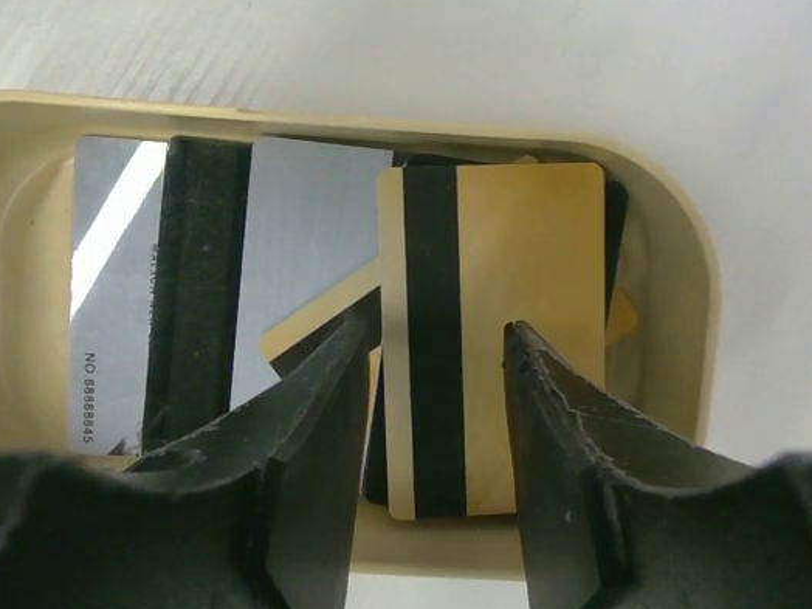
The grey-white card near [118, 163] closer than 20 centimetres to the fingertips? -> yes
